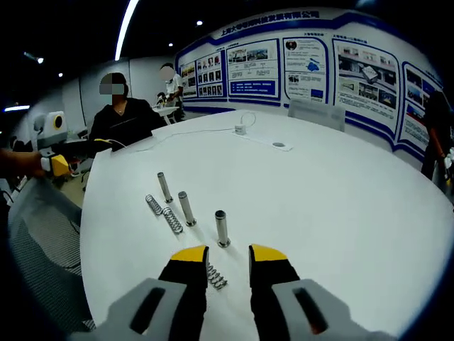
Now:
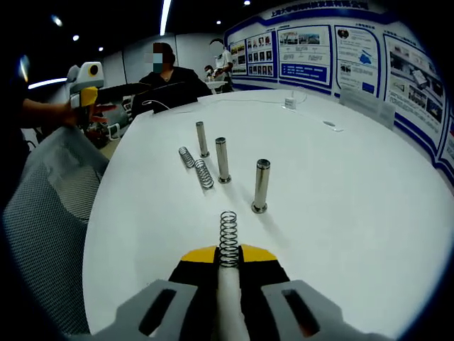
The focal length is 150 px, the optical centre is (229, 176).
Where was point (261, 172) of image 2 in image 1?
[219, 222]
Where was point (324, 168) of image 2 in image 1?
[275, 194]
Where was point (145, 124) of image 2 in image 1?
[106, 167]
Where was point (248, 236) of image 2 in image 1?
[220, 267]
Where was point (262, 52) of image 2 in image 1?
[211, 73]
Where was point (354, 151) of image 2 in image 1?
[303, 168]
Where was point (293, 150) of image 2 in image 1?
[245, 183]
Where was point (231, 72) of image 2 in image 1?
[182, 96]
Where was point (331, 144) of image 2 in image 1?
[281, 167]
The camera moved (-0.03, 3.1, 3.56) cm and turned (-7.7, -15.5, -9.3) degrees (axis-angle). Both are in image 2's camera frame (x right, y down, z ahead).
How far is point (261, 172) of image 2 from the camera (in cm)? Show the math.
Same point in image 1: (219, 222)
Lens distortion: small
With the camera's turn undone = (219, 222) rotated by (7.7, 15.5, 9.3) degrees = (254, 202)
Shift in y = 202 - 172 = 30 px
Pixels from centre = 202 - 176 = 26 px
Depth = (focal length * move down - pixels from centre * move ahead) / shift = (150 * 3.1 - 26 * 3.56) / 30 = (465 - 92.56) / 30 = 372.44 / 30 = 12.4 cm
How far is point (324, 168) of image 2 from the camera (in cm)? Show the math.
Same point in image 1: (275, 194)
Lens distortion: too large to triangulate
Estimated depth ~ 20.2 cm
